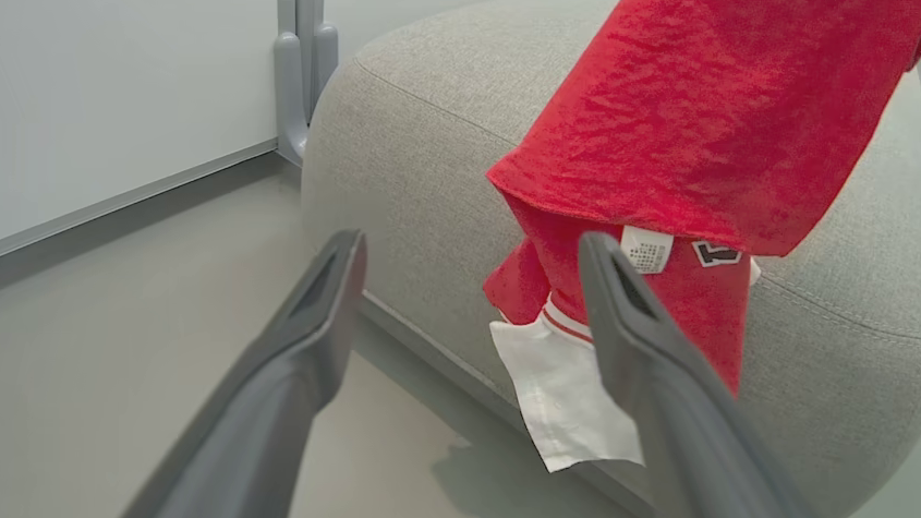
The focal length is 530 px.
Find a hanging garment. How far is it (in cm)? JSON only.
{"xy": [739, 61], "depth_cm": 23.2}
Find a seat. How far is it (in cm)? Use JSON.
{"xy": [413, 118], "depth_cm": 44.1}
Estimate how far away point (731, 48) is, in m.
0.23
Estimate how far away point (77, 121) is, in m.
0.56
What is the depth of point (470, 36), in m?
0.50
